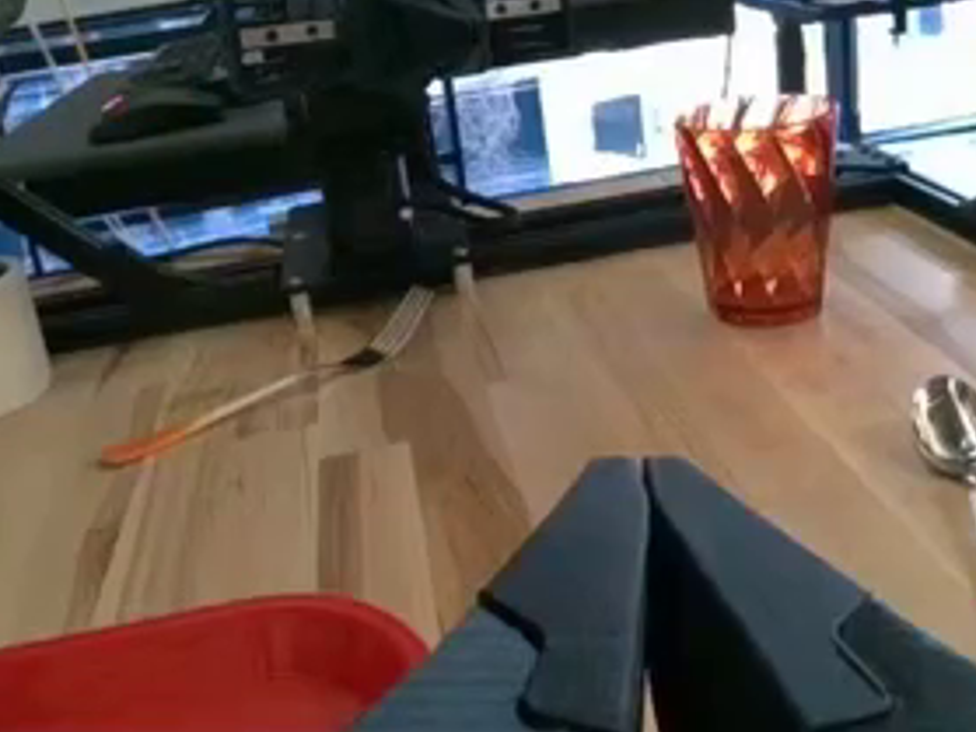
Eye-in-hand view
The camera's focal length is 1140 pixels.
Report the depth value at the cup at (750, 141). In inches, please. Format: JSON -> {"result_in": 24.1}
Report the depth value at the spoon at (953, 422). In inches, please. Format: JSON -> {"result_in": 18.9}
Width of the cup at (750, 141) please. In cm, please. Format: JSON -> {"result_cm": 7.4}
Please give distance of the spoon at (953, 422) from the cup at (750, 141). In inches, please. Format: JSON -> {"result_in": 7.9}
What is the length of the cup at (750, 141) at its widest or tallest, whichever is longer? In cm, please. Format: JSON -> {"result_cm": 13.1}
